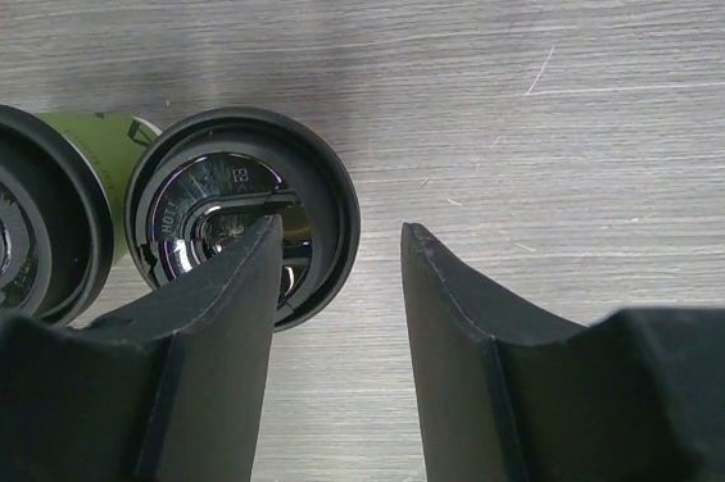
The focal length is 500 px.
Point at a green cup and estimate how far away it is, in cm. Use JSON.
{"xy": [31, 186], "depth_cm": 16.1}
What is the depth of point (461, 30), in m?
0.256
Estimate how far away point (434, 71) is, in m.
0.261
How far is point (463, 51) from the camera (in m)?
0.258
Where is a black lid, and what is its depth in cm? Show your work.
Location: (231, 167)
Edge pixels: (133, 172), (355, 248)
Apparent size = sqrt((355 - 133)^2 + (248 - 172)^2) = 235 px
Real size ≈ 8.4 cm
Depth = focal length * real size / apparent size = 500 * 8.4 / 235 = 17.9 cm
